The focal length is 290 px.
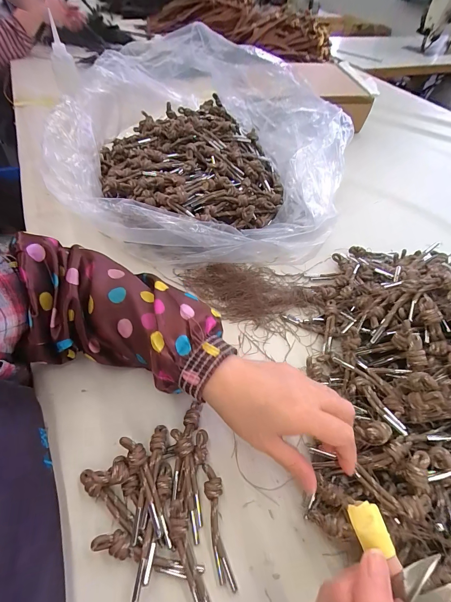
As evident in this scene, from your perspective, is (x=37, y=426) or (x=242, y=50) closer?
(x=37, y=426)

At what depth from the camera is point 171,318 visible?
10.31 inches

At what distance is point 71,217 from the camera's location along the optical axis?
481 millimetres

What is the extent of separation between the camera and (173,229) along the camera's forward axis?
0.370m

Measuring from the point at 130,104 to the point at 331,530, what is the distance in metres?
0.743

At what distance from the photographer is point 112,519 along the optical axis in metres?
0.246

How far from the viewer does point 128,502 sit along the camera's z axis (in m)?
0.252

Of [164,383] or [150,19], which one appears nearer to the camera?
[164,383]

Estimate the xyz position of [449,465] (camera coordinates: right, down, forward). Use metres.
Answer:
(0.180, 0.132, 0.230)

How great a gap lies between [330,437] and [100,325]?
229 mm

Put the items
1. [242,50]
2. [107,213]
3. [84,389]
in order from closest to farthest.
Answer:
[84,389], [107,213], [242,50]

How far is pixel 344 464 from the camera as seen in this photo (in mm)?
230

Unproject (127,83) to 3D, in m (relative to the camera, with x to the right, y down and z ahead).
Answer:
(-0.176, -0.393, 0.517)

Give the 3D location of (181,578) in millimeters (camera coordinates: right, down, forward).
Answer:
(-35, 218, 225)

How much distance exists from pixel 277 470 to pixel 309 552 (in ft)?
0.209

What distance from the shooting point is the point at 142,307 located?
0.903ft

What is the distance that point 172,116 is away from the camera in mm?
598

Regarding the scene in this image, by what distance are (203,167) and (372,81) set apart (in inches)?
41.23

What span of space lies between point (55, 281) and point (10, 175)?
112.6 cm

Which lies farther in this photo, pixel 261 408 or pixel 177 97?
pixel 177 97

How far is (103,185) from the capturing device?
46.3 centimetres

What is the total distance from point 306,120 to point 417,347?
0.446 m

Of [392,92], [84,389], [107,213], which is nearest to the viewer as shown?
[84,389]
